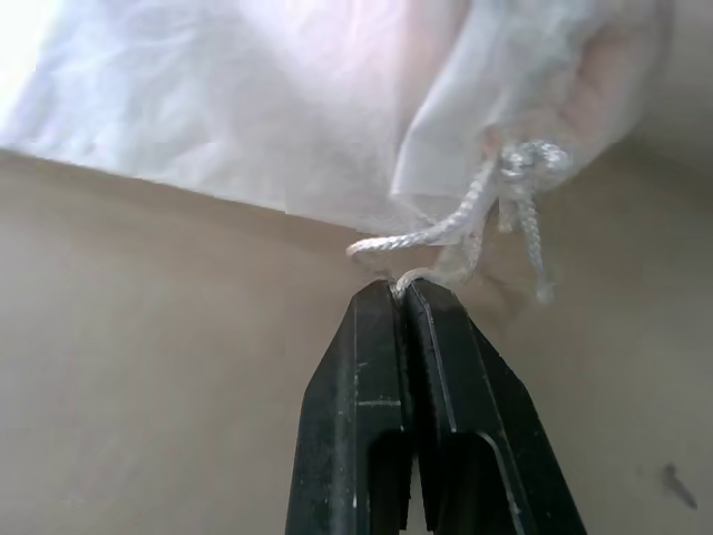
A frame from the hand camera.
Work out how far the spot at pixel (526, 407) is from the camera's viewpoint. 6.2 cm
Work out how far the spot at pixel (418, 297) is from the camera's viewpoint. 8.2 cm
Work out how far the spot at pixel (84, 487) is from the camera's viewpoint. 8.2 cm
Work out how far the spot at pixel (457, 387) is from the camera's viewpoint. 6.3 cm
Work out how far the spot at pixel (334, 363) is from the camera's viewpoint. 7.0 cm
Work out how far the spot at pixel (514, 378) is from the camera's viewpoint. 6.6 cm
